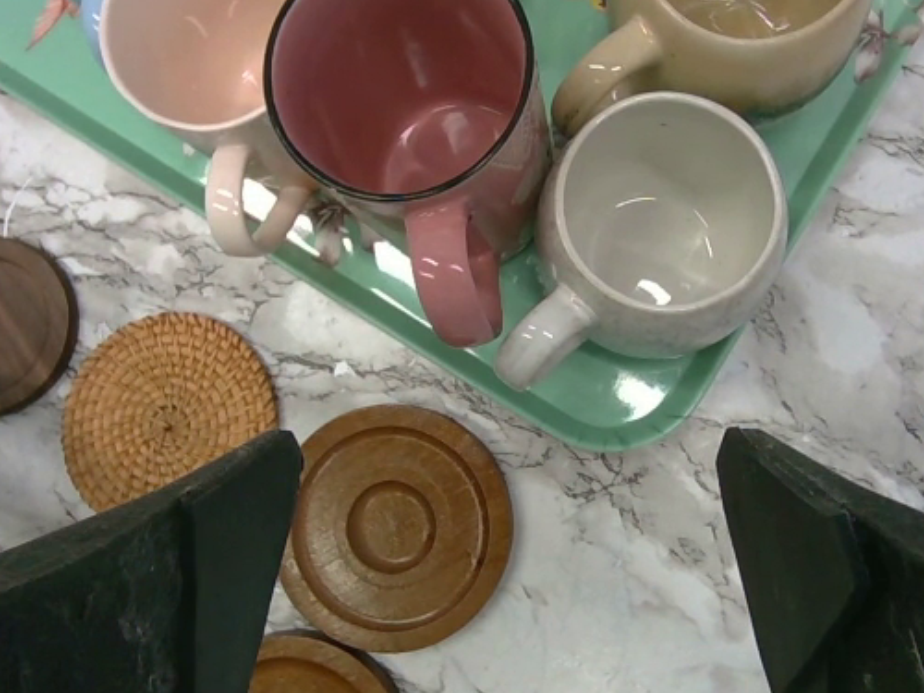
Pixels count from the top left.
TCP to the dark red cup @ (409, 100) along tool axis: 0.20 m
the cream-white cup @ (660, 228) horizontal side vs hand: Right
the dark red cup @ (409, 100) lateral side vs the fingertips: Left
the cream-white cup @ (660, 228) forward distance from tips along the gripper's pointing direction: 0.17 m
